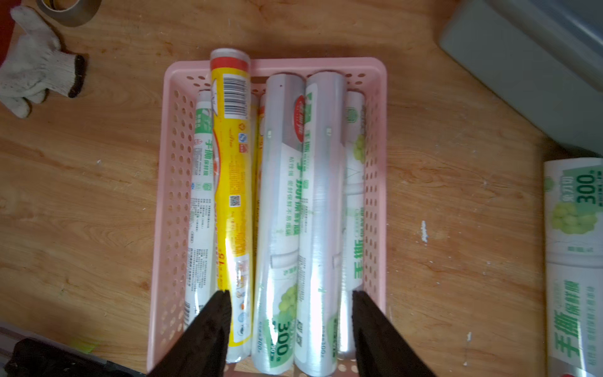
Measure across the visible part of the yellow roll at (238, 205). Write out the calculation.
Actual span ≈ 3.9 cm
Edges: (216, 206), (252, 205)
Apparent span = √((252 - 216)² + (206 - 205)²) = 36 px
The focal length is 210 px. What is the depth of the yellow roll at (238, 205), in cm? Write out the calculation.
Depth = focal length · actual span / apparent span = 210 · 3.9 / 36 = 22.8 cm
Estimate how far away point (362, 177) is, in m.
0.26
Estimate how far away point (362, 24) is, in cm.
32.0
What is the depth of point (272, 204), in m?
0.24
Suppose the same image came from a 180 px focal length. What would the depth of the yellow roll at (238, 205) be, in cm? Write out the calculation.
Depth = focal length · actual span / apparent span = 180 · 3.9 / 36 = 19.5 cm
